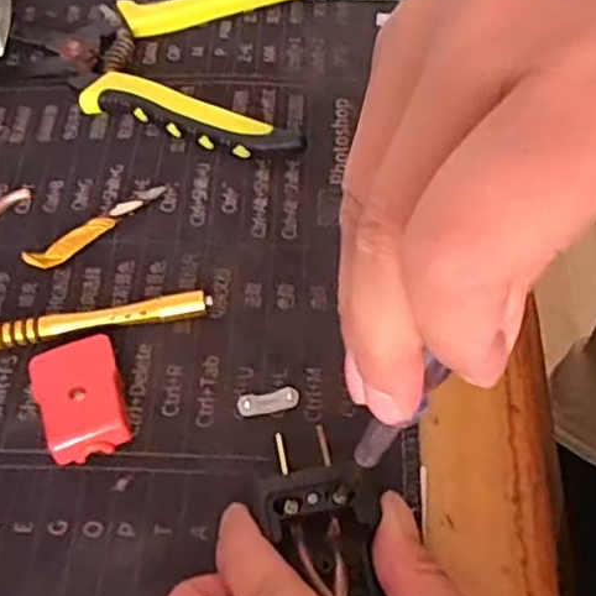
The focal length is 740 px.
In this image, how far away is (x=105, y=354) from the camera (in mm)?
266

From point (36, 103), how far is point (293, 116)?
12.0cm

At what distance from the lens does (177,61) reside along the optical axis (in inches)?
13.73

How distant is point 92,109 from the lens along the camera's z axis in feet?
1.089

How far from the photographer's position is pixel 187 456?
257mm

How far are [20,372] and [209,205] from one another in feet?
0.318

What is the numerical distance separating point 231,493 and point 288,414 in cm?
3.3

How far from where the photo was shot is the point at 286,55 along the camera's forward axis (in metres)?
0.351

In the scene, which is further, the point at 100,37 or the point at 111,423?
the point at 100,37

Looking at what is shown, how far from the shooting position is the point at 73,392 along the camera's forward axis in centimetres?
25.8

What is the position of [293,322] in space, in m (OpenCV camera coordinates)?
(-0.002, 0.009, 0.280)

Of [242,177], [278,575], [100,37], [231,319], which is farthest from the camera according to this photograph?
[100,37]

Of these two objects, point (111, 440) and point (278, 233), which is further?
point (278, 233)

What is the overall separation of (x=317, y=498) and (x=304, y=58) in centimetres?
21.1

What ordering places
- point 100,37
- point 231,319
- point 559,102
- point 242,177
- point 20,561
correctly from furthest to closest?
1. point 100,37
2. point 242,177
3. point 231,319
4. point 20,561
5. point 559,102

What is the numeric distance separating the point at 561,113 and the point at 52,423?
0.195m

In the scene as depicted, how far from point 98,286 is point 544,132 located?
20.6 cm

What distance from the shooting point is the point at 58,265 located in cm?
29.4

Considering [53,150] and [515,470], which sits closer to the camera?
[515,470]

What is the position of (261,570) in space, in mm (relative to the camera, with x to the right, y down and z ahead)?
(-10, 74, 208)

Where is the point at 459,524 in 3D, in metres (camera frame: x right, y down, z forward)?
(0.052, 0.073, 0.246)

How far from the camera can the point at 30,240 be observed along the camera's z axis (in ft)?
0.991

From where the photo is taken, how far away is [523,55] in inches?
5.06
